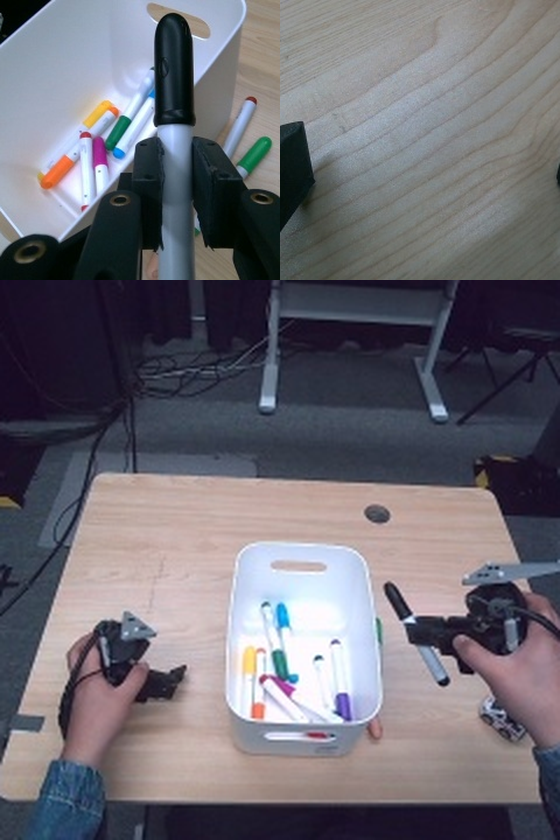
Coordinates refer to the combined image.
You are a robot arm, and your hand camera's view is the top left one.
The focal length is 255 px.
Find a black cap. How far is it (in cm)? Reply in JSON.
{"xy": [174, 70], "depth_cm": 10.4}
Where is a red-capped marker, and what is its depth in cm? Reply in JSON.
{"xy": [239, 125], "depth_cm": 29.0}
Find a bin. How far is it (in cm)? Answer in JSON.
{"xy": [24, 87], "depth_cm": 26.8}
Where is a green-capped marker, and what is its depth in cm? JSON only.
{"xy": [255, 154], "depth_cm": 27.0}
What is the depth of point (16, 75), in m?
0.257
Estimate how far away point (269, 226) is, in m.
0.060
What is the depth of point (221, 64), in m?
0.187
